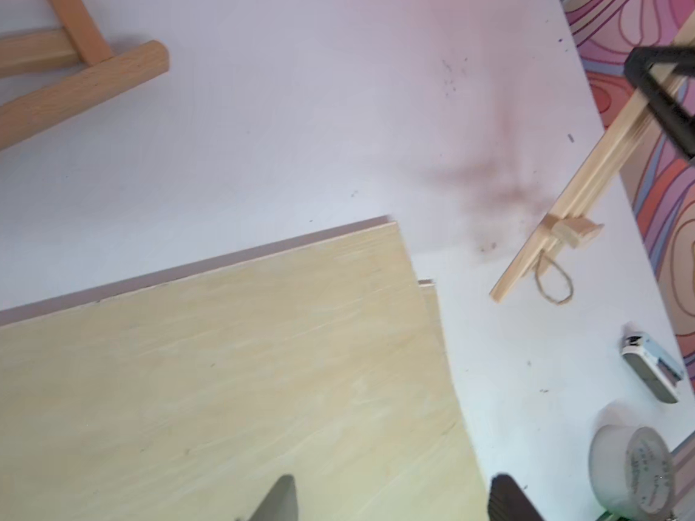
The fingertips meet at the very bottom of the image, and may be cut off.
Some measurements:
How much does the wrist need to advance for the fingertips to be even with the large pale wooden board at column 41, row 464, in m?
0.110m
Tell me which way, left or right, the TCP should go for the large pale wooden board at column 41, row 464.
left
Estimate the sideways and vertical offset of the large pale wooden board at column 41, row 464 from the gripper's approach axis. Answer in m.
left by 0.216m and down by 0.124m
